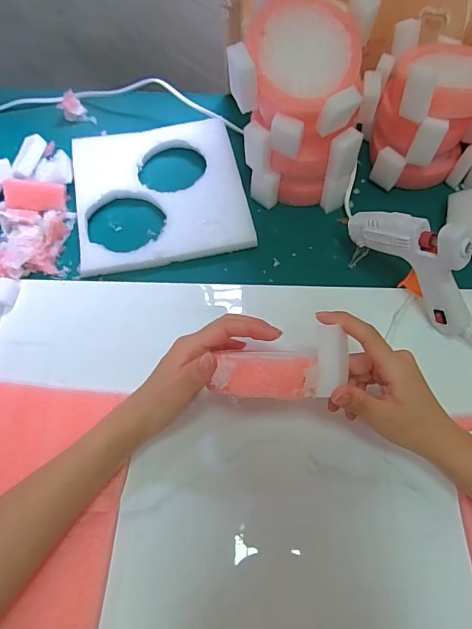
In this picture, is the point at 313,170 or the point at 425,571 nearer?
the point at 425,571

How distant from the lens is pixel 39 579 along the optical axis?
30.0 centimetres

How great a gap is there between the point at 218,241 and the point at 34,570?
31.6cm

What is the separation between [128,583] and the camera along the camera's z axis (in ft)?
0.994

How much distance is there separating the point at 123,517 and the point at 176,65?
0.632 metres

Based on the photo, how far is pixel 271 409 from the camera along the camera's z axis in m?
0.351

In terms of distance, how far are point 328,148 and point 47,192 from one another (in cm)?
29.2

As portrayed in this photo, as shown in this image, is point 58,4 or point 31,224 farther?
point 58,4

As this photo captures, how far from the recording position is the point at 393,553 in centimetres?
30.2

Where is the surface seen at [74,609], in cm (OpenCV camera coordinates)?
(-11.1, 20.7, 28.9)

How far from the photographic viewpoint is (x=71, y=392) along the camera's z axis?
363 millimetres

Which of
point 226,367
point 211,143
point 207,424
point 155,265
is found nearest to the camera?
point 226,367

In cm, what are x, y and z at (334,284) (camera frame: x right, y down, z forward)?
(10.3, -3.1, 42.5)

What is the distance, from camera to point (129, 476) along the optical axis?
338 millimetres

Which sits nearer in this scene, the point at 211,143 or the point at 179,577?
the point at 179,577

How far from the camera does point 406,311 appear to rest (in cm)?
39.4

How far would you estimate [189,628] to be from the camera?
28.7cm

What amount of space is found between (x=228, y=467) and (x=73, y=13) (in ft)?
2.122

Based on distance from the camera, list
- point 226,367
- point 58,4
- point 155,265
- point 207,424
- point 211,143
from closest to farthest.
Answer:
point 226,367
point 207,424
point 155,265
point 211,143
point 58,4

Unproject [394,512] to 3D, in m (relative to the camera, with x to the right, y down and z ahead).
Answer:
(0.128, 0.160, 0.315)

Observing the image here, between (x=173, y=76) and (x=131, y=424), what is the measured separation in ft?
1.918

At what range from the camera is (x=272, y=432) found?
1.120ft

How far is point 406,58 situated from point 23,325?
0.457 metres
